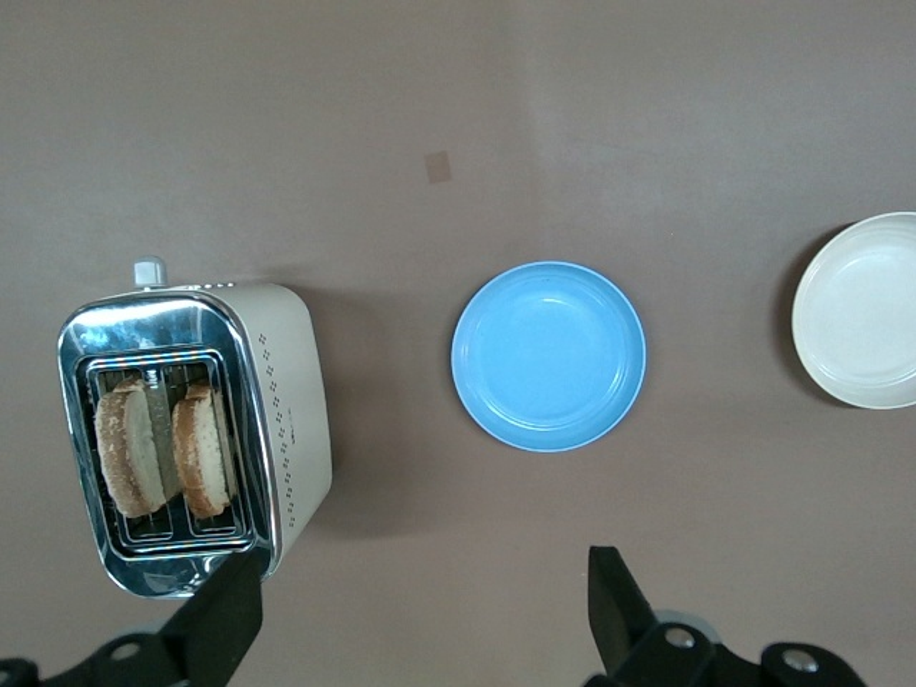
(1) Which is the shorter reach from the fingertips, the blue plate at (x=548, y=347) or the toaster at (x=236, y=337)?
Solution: The toaster.
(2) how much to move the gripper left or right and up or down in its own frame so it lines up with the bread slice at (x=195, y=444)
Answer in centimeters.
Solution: Left by 18.0 cm, down by 2.5 cm.
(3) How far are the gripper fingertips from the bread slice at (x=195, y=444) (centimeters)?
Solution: 29.1 cm.
